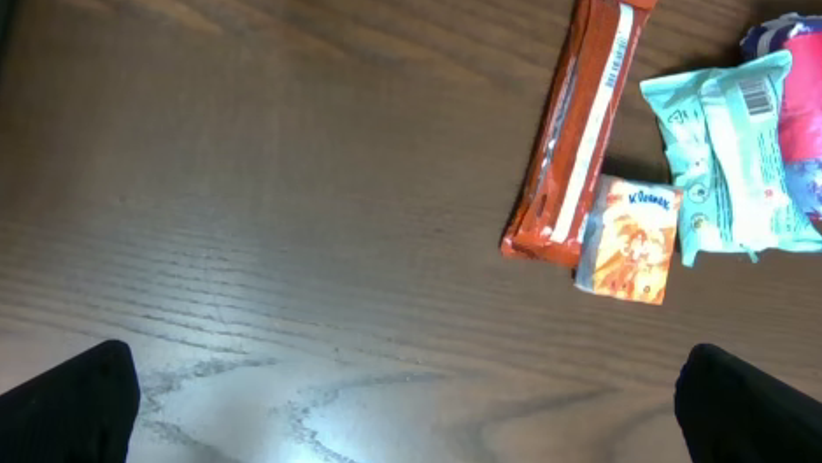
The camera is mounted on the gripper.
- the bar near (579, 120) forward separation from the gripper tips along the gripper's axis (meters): 0.25
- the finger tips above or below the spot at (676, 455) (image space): above
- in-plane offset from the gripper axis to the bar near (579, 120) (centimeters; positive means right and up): [11, -5]
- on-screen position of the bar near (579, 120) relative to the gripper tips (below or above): above
